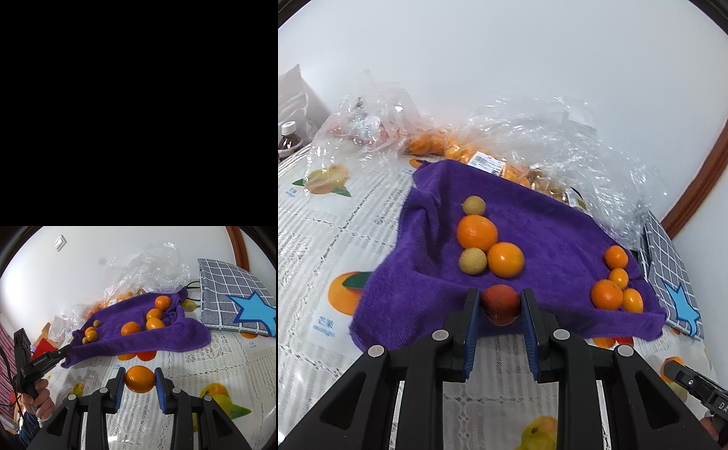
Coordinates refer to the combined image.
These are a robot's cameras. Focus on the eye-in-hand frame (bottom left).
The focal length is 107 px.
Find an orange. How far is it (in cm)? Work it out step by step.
Location: (140, 379)
Edges: (125, 375), (155, 383)
Span in the image = √((155 − 125)² + (383 − 375)²) = 31 px
True span ≈ 3.2 cm
Distance = focal length × true span ÷ span in the image = 107 × 3.2 ÷ 31 = 11.0 cm
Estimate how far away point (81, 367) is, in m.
0.24
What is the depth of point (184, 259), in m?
0.32
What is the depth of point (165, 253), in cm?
31.4
